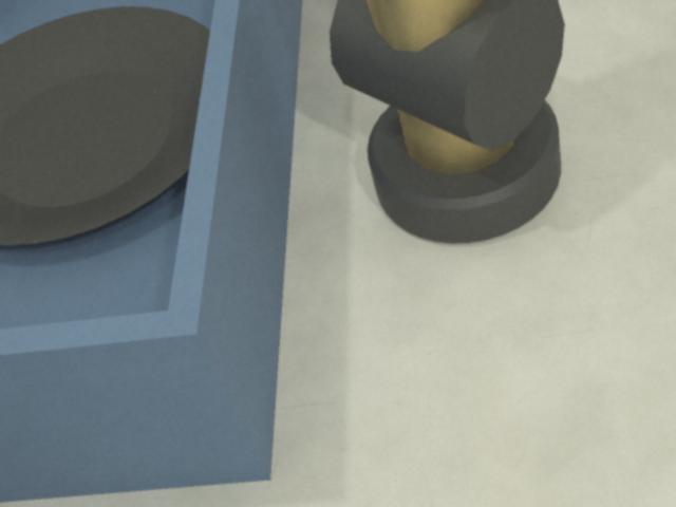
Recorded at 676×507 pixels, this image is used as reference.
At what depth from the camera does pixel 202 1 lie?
78.3 cm

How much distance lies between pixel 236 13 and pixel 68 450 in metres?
0.24

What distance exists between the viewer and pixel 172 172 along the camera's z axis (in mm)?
643

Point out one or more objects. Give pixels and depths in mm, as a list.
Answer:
- plate (95, 117): 715 mm

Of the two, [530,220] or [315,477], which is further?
[530,220]

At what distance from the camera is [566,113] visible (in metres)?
0.64

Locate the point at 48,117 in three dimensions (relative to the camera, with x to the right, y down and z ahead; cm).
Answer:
(-19.3, -9.0, 72.5)

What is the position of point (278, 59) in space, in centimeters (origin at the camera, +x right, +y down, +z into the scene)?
(-3.6, -11.7, 65.6)

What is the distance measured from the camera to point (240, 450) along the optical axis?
500 mm

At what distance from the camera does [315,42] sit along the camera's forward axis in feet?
2.40

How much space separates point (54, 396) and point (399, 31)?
22.7cm

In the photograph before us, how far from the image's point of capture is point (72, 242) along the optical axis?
65.0 cm

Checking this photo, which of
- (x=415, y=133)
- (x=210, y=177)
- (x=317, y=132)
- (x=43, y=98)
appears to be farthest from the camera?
(x=43, y=98)

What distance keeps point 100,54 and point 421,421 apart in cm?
37.4

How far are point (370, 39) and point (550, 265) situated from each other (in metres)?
0.15

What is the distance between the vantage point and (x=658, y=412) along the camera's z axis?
0.50m

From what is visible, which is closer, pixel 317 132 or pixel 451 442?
pixel 451 442

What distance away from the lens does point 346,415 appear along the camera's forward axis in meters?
0.54
